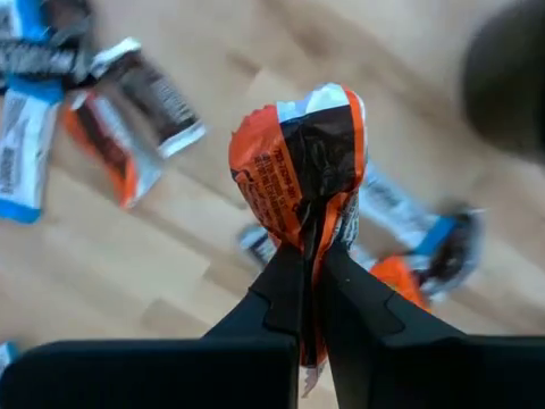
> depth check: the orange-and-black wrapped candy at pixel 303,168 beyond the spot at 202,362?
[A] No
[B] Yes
[B]
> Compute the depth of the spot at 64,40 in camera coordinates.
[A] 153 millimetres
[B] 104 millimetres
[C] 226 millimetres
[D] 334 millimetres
[C]
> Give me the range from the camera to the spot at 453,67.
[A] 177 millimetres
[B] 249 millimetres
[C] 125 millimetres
[B]
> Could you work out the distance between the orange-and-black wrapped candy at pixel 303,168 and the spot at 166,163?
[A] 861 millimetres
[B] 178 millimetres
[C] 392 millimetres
[B]
